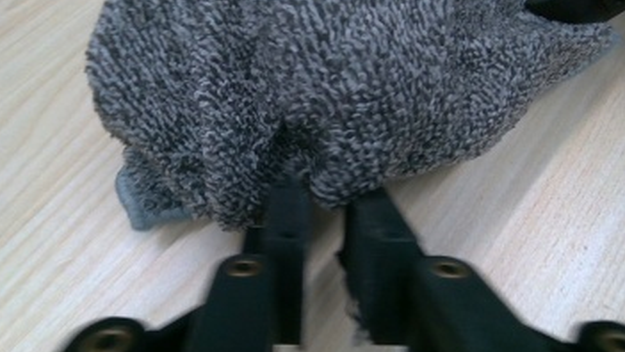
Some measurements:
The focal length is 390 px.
the surface at [257, 127] distance from lens = 88 millimetres
camera-to-towel at [342, 75] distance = 81 millimetres
